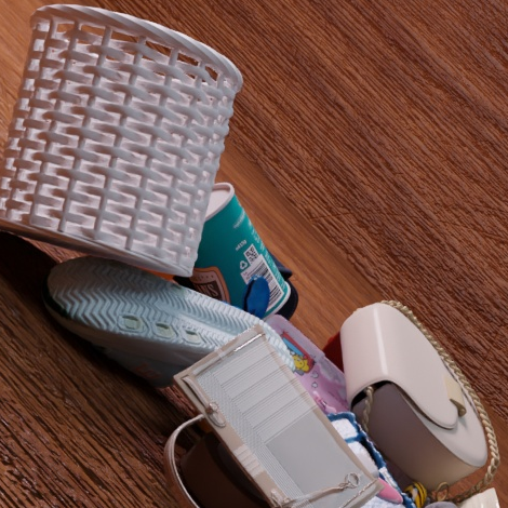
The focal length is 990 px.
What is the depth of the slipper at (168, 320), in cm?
89.8
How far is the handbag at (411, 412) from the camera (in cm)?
116.8
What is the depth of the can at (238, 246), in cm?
116.3
